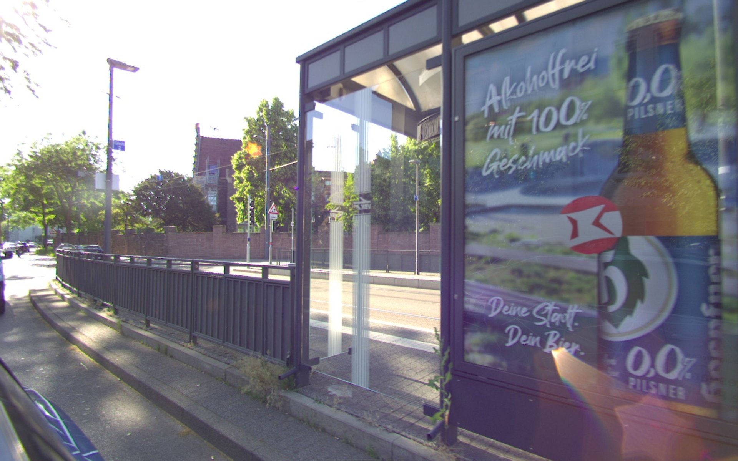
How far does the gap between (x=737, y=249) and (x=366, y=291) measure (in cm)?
1129

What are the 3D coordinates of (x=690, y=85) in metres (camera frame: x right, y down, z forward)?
(1.35, -0.57, 1.58)

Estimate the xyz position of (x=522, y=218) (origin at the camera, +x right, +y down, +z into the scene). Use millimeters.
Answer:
(846, -58, 2033)

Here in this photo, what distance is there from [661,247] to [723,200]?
27 cm

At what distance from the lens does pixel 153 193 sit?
4298 centimetres

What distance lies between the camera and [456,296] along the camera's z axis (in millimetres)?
11396

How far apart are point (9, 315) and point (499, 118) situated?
10.1m

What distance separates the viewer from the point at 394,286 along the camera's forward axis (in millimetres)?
13699

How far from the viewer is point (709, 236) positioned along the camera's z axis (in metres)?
1.51

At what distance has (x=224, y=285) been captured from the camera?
1435cm

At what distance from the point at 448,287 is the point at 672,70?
11.0 m

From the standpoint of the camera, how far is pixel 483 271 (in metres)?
13.9

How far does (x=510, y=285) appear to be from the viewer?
11017mm

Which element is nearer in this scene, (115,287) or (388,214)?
(115,287)

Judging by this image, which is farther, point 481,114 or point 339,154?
point 339,154

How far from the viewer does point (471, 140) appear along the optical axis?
215 centimetres

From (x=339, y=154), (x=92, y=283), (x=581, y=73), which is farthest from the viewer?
(x=92, y=283)

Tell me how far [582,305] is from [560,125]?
30.0 feet

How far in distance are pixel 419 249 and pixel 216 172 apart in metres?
48.2

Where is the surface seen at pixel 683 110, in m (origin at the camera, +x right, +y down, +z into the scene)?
(1.32, -0.48, 1.58)

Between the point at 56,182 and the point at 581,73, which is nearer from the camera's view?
the point at 581,73

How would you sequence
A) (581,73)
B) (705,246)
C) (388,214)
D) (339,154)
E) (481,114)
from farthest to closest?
(388,214)
(339,154)
(481,114)
(581,73)
(705,246)

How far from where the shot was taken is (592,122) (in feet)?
5.93
